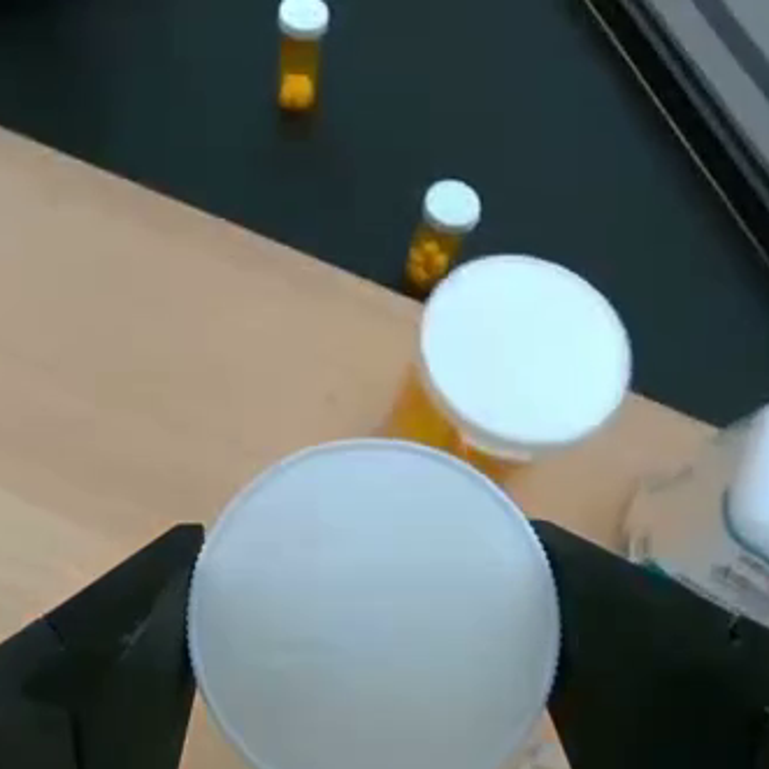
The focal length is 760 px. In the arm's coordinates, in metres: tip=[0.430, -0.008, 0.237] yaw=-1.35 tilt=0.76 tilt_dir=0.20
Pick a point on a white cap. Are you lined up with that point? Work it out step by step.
White cap: pixel (377, 605)
Going straight down, the gripper lands at: (356, 550)
Gap right in the picture ≈ 0.000 m
Gap up in the picture ≈ -0.011 m
Picture right, in the arm's axes = (cos(yaw), sin(yaw)) = (cos(-1.35), sin(-1.35)) = (0.219, -0.976)
Picture up, in the arm's axes = (-sin(yaw), cos(yaw)) = (0.976, 0.219)
Move = gap right × picture right + gap up × picture up = 0.000 × (0.219, -0.976) + (-0.011) × (0.976, 0.219) = (-0.011, -0.002) m
Goal = tip + move = (0.430, -0.008) + (-0.011, -0.002) = (0.419, -0.010) m
Length of the move = √((-0.011)² + (-0.002)²) = 0.011 m
Lined up (within 0.02 m)? 0.011 < 0.02, so yes
